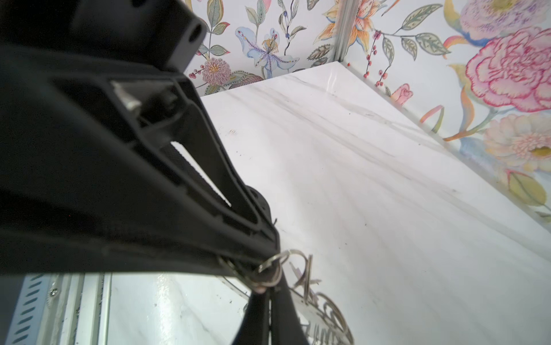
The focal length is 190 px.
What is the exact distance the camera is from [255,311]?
65 mm

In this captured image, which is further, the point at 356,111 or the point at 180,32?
the point at 356,111

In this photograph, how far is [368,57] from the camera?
0.62 meters

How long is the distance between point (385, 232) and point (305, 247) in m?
0.14

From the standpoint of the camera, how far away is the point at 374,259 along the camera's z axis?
313 millimetres

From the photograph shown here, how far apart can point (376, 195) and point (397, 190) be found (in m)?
0.05

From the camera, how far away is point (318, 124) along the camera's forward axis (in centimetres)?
49.9

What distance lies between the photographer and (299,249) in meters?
0.32

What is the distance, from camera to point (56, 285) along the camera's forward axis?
29.9 cm

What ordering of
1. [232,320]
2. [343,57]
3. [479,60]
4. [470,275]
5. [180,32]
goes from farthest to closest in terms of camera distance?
[343,57], [479,60], [470,275], [232,320], [180,32]

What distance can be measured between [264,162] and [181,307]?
0.27m

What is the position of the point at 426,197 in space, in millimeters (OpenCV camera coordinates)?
(308, 62, 376)

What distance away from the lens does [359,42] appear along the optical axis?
0.64 m

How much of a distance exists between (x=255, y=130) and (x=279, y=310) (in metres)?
0.45

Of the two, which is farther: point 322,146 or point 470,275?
point 322,146

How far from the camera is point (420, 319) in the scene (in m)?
0.27

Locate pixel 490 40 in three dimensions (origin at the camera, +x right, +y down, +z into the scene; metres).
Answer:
(0.427, -0.220, 0.371)
